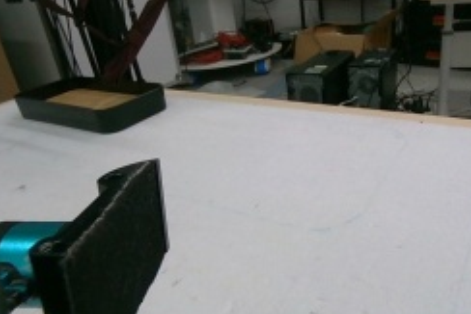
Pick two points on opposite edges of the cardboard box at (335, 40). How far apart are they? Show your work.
Actual size ≈ 64.1 cm
Opposite edges: (295, 48), (392, 29)
Size in the image = √((392 − 295)² + (48 − 29)²) = 99 px
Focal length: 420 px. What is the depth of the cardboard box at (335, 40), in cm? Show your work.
Distance from the camera = focal length × actual size / size in the image = 420 × 64.1 / 99 = 271.9 cm
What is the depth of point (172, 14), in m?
3.19
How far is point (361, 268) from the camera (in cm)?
24.5
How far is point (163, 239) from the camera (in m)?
0.10
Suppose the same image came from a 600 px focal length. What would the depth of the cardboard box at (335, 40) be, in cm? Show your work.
Distance from the camera = focal length × actual size / size in the image = 600 × 64.1 / 99 = 388.5 cm
